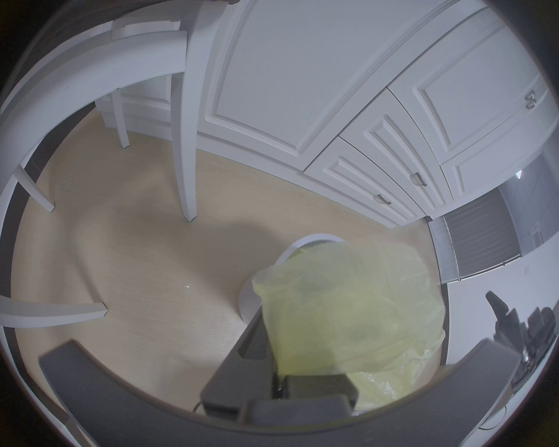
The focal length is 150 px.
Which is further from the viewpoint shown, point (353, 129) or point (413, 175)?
point (413, 175)

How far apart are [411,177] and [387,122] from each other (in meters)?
0.279

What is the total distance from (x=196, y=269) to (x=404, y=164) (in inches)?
28.03

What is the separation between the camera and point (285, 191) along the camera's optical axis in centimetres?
56.3

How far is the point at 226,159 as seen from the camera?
0.495m

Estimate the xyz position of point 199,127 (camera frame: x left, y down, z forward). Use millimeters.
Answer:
(232, -284, 364)

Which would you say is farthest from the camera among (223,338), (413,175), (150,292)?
(413,175)

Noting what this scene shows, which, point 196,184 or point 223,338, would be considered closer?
point 223,338

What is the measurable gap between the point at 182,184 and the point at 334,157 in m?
0.430

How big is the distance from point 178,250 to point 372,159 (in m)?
0.627

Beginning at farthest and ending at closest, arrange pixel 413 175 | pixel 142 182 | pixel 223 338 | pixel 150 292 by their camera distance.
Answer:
1. pixel 413 175
2. pixel 142 182
3. pixel 223 338
4. pixel 150 292

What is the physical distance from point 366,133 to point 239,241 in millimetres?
470

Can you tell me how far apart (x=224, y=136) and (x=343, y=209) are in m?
0.593

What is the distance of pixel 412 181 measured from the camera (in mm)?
463

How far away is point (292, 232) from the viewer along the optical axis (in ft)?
1.675

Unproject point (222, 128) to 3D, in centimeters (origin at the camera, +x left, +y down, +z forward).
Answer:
(16.1, -27.3, 37.3)

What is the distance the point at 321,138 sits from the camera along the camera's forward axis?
1.281 feet

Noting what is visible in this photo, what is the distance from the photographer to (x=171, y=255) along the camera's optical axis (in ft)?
1.040

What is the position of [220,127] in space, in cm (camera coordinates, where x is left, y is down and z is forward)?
(16.9, -27.6, 37.0)

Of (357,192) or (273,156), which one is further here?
(357,192)

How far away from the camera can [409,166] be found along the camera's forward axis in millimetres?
407

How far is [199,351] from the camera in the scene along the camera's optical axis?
0.853 feet

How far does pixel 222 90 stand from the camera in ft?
0.899
